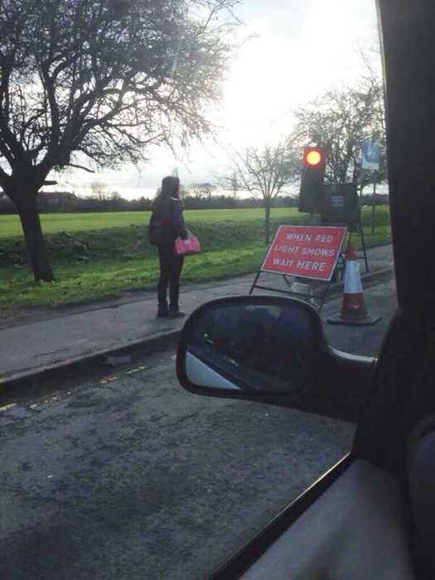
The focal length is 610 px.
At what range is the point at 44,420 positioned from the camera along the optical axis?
4.79 metres

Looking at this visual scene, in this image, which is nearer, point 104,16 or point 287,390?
point 287,390

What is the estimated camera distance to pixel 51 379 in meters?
5.83

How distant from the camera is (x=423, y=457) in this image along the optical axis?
117 centimetres

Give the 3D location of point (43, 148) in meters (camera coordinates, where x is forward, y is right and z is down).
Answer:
(11.70, -3.34, -2.71)

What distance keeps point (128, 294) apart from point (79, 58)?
416cm

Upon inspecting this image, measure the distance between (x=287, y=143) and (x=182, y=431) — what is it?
1616 centimetres

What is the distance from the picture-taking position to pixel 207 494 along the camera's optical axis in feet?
11.4

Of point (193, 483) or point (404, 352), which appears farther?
point (193, 483)

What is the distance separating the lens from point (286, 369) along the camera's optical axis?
5.30 feet

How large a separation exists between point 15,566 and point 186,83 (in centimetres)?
1001

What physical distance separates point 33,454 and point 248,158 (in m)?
17.1

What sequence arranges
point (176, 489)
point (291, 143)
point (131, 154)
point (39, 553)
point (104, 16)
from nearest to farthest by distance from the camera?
point (39, 553) < point (176, 489) < point (104, 16) < point (131, 154) < point (291, 143)

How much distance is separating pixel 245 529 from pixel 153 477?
0.82 metres

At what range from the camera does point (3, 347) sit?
22.2 ft

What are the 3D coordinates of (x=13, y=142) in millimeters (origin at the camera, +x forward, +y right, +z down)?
(11484, -3845, -2774)

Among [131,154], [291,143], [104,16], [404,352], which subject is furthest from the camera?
[291,143]

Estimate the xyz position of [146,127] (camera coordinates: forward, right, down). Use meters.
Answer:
(12.21, -1.43, -3.27)

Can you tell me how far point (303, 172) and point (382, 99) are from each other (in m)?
8.45

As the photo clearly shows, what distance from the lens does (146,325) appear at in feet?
25.2

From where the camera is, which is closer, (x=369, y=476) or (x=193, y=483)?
(x=369, y=476)

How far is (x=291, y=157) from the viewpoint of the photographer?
19422 mm

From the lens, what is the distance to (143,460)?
3.97 meters
